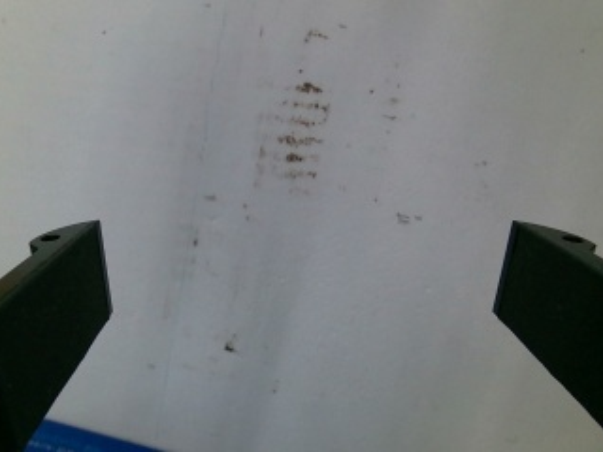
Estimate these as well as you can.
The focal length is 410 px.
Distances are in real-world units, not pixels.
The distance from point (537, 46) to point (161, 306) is 0.29 metres.
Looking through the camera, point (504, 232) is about 0.27 metres away.
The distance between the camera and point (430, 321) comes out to 0.28 metres.
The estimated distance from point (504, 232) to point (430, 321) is 0.07 metres.
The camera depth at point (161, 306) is 0.27 metres.
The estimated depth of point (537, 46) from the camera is 0.26 metres.
